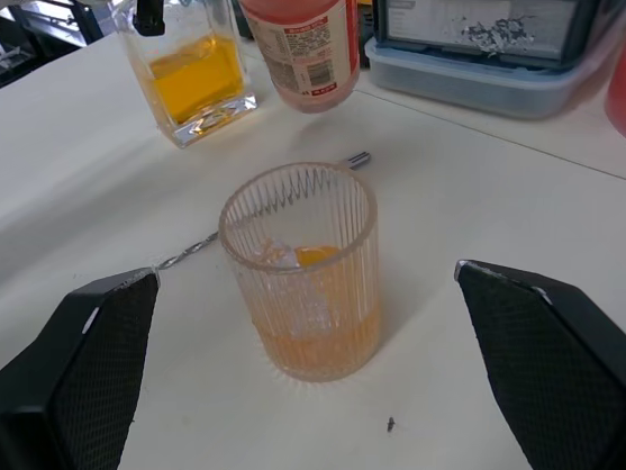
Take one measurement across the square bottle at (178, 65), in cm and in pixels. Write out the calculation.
Real size ~ 9.2 cm
Opposite edges: (137, 78), (239, 48)
Apparent size = sqrt((239 - 137)**2 + (78 - 48)**2) = 106 px
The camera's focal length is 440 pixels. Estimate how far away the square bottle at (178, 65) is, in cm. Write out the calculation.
Depth = focal length * real size / apparent size = 440 * 9.2 / 106 = 38.2 cm
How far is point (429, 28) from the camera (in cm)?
35.4
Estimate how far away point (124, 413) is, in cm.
7.9
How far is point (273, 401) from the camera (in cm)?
22.7
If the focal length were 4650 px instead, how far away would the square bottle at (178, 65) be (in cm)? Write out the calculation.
Depth = focal length * real size / apparent size = 4650 * 9.2 / 106 = 403.6 cm
